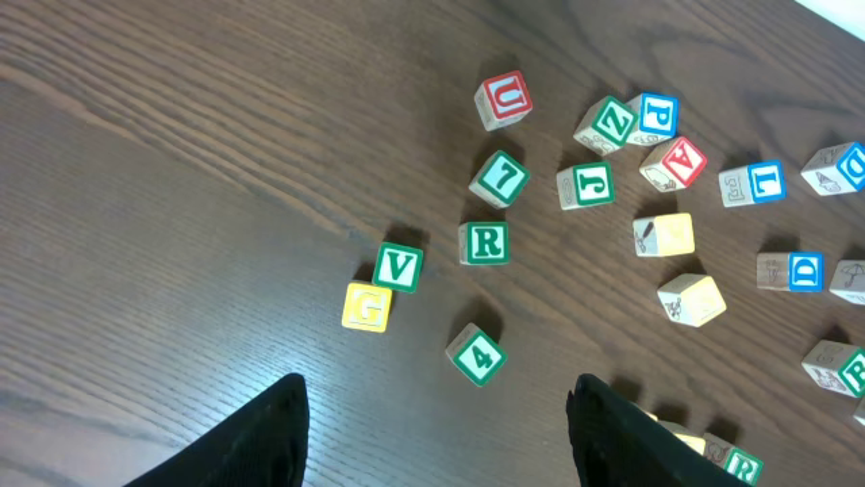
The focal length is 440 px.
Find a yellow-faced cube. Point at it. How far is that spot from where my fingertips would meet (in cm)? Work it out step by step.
Where the fingertips would meet: at (431, 399), depth ≈ 9.5 cm
Yellow-faced cube: at (365, 311), depth ≈ 29.9 cm
Forward = object depth - fingertip depth = 29.9 - 9.5 = 20.4 cm
Right of the fingertips ≈ -4.7 cm
Down from the fingertips ≈ 1.3 cm
Straight-line distance = sqrt(forward^2 + right^2 + down^2) = sqrt(20.4^2 + (-4.7)^2 + 1.3^2) = 21.0 cm
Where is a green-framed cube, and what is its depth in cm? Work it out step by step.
Pixel: (400, 259)
Edge pixels: (378, 262), (420, 272)
Apparent size = sqrt((420 - 378)^2 + (272 - 262)^2) = 43 px
Real size ≈ 3.0 cm
Depth = focal length * real size / apparent size = 440 * 3.0 / 43 = 30.7 cm
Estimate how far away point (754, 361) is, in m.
0.370
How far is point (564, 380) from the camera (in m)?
0.348
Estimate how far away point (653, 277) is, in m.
0.359
